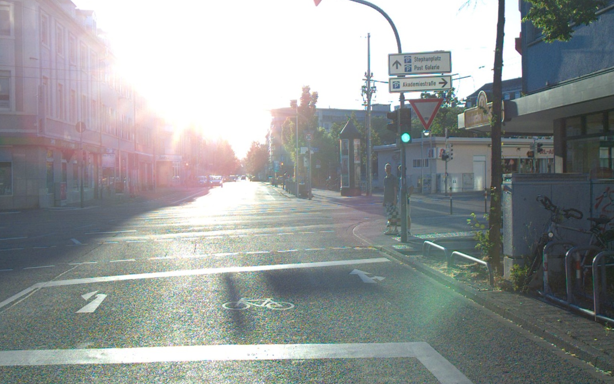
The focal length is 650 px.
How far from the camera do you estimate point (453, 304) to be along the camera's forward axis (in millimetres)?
8061

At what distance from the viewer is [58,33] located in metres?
39.3

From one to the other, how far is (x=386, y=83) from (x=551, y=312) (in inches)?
364

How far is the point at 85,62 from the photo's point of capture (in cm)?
4623

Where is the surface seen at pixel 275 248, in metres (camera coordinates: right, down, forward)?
(-0.70, 1.19, 14.39)

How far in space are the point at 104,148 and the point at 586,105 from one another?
136ft

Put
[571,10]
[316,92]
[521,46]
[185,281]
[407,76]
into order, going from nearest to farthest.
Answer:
[185,281]
[571,10]
[407,76]
[521,46]
[316,92]

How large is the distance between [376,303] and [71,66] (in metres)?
38.8

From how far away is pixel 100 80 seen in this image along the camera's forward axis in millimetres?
50150

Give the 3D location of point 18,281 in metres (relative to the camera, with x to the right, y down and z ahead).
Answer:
(-4.38, 1.29, 10.00)

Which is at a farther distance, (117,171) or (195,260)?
(117,171)

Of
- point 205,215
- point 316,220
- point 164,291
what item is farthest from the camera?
point 205,215

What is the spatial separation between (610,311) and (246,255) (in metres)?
7.47

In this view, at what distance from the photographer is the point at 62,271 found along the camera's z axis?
35.9 feet

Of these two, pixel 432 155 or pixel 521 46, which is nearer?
pixel 521 46

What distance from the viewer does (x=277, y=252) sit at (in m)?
13.4

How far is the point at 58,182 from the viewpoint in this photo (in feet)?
126

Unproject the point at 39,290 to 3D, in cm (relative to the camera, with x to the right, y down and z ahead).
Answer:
(-371, 130, 914)

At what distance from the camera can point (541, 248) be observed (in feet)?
27.5

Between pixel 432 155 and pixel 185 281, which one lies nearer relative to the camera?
pixel 185 281

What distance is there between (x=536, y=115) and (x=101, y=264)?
10.9 m

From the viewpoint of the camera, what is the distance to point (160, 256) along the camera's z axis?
13035mm

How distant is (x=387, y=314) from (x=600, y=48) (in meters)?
10.7
